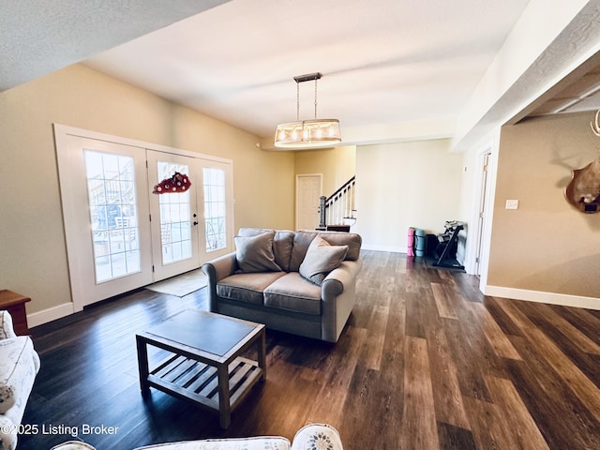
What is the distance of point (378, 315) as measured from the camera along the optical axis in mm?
2912

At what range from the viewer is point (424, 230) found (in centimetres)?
579

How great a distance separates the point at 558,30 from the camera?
1.54 meters

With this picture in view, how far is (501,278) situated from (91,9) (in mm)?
4760

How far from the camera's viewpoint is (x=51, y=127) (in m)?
2.64

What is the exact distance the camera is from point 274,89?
354cm

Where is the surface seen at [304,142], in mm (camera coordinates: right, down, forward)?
(54, -1057, 3258)

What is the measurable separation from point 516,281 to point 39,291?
5638 millimetres

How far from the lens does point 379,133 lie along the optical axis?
5.20 m

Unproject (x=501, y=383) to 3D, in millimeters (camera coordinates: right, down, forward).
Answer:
(1456, 1151, 1831)

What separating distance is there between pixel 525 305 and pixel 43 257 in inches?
220

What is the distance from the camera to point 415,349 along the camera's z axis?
7.41ft

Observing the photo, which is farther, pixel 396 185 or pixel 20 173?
pixel 396 185

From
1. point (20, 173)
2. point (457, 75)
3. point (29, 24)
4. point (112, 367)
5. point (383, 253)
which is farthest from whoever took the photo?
point (383, 253)

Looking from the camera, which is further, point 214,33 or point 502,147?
point 502,147

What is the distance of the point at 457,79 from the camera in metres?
3.20

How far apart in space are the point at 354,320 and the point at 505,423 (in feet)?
4.75

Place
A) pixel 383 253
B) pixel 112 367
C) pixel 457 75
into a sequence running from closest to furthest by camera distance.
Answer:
pixel 112 367 < pixel 457 75 < pixel 383 253

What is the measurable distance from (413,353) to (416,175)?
457cm

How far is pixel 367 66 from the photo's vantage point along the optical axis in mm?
2881

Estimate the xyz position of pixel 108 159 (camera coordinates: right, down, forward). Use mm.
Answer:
(-2417, -821, 3188)

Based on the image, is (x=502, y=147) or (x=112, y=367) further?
(x=502, y=147)

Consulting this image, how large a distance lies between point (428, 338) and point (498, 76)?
2701 millimetres
